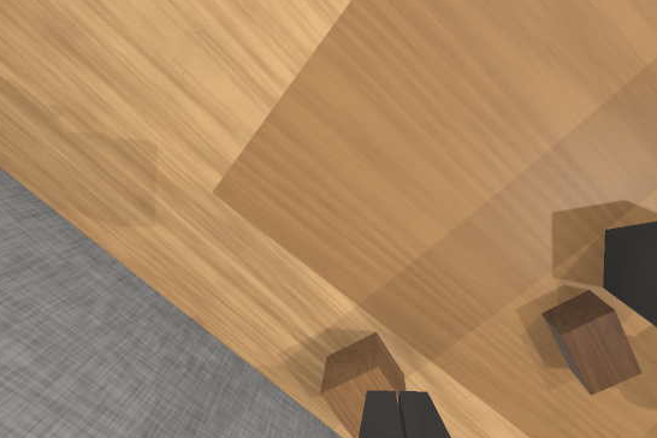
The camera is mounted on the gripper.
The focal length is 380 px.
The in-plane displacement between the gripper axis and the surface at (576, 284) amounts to 12.7 cm right and 0.7 cm up.
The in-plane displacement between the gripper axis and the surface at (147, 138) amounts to 13.0 cm left and 9.4 cm up.
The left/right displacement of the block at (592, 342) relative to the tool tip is 12.6 cm right.
